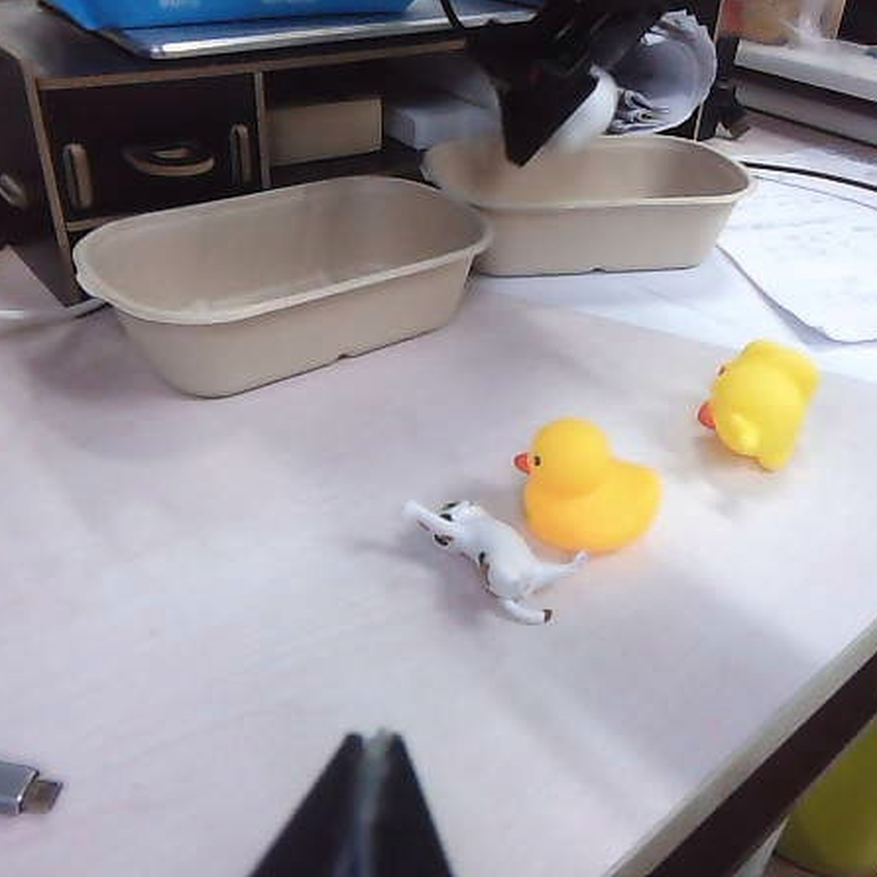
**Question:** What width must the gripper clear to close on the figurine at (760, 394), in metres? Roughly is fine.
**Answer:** 0.04 metres

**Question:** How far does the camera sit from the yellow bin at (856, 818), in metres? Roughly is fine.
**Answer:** 0.92 metres

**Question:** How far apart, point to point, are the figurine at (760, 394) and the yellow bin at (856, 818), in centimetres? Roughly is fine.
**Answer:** 77 centimetres

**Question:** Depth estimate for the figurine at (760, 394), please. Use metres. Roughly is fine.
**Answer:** 0.35 metres

